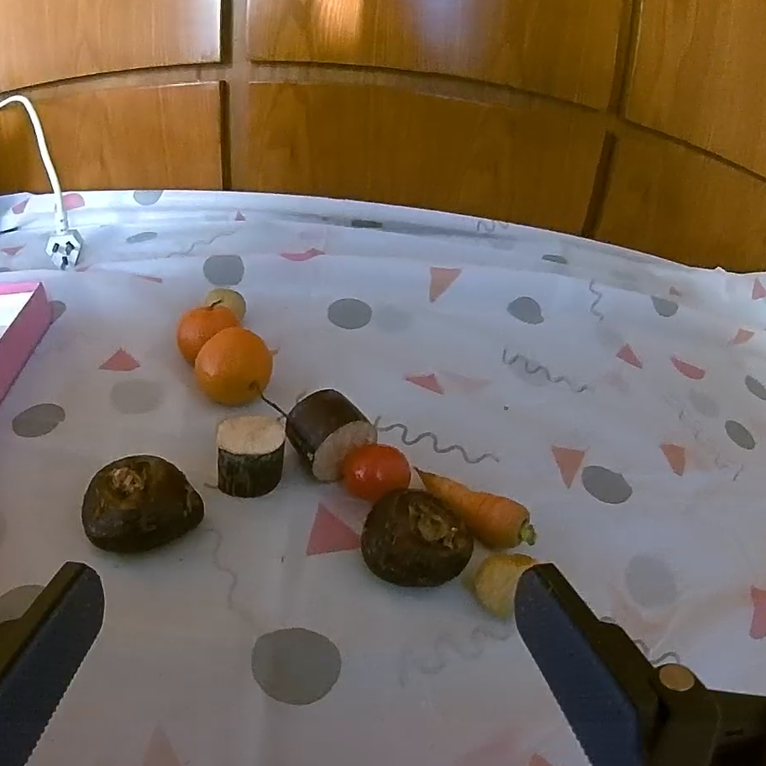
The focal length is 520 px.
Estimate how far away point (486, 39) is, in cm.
36.8
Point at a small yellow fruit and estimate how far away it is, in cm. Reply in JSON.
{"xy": [497, 576], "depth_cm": 17.8}
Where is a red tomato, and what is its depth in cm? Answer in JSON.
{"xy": [376, 470], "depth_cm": 21.7}
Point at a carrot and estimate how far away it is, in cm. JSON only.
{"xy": [497, 519], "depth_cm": 20.4}
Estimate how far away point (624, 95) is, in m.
0.374
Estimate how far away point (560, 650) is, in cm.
8.2
